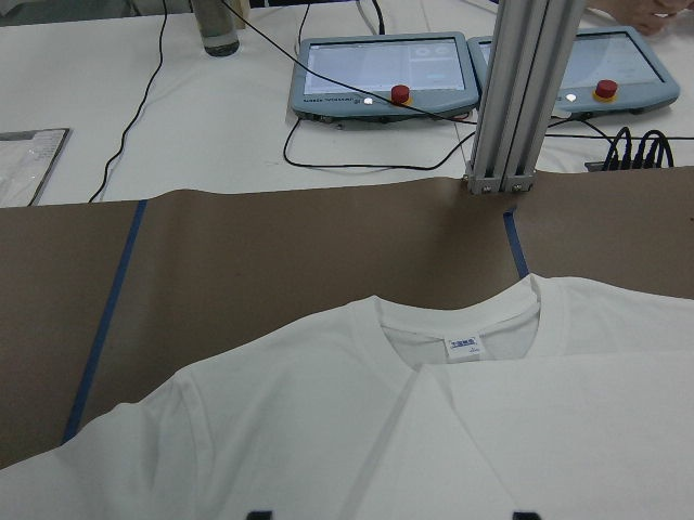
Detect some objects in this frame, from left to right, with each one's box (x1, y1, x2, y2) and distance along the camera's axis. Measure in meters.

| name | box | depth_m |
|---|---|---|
| white t-shirt | [0, 275, 694, 520] | 0.398 |
| gray cylindrical bottle | [191, 0, 240, 56] | 0.940 |
| tablet controller with red button | [291, 31, 479, 122] | 0.834 |
| aluminum profile post | [466, 0, 586, 194] | 0.413 |
| tablet controller with red button | [468, 26, 680, 118] | 0.812 |

